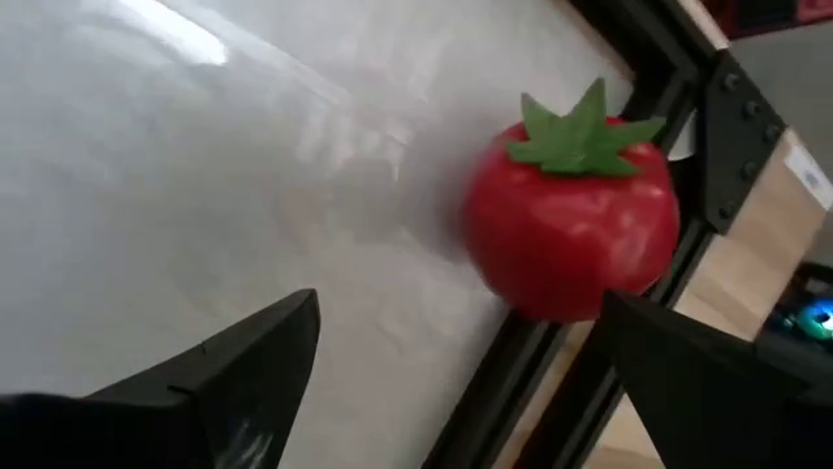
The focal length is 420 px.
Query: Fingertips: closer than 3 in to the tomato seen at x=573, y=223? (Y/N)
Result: Y.
